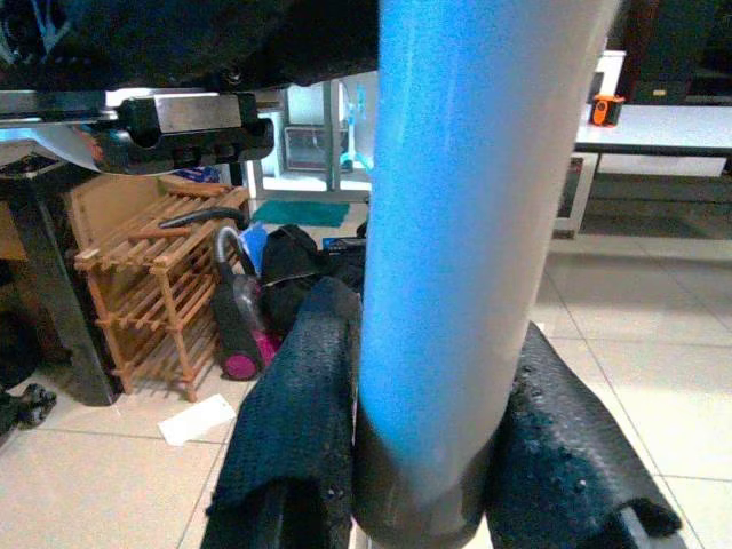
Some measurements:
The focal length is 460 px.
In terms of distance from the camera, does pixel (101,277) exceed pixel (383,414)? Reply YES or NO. YES.
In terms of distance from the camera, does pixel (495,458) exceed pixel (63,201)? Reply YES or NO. NO.
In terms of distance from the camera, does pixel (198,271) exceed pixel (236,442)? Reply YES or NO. YES.
